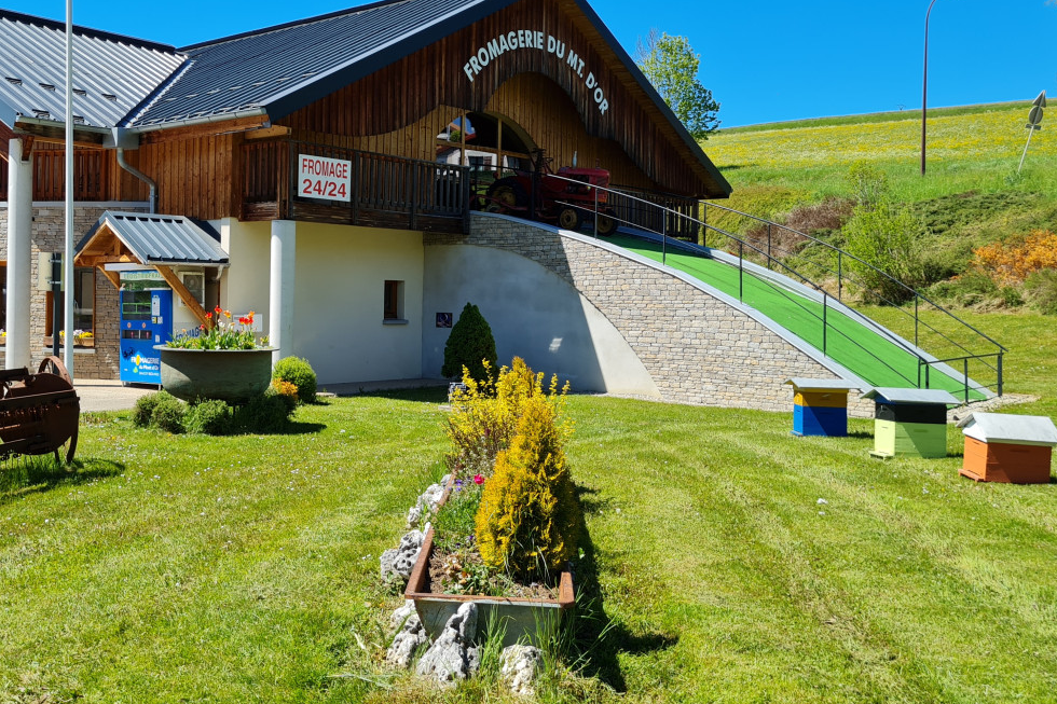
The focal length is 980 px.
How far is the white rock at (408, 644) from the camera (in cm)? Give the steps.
Opposite edges: (419, 617), (386, 663)
True span ~ 27.8 cm
Apparent span = sqrt((419 - 386)**2 + (663 - 617)**2) = 57 px
Distance from the camera = focal length * true span / apparent span = 980 * 27.8 / 57 = 478.0 cm
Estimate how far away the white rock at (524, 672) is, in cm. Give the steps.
Opposite edges: (522, 644), (522, 695)
True span ~ 24.1 cm
Apparent span = 695 - 644 = 51 px
Distance from the camera = focal length * true span / apparent span = 980 * 24.1 / 51 = 463.1 cm
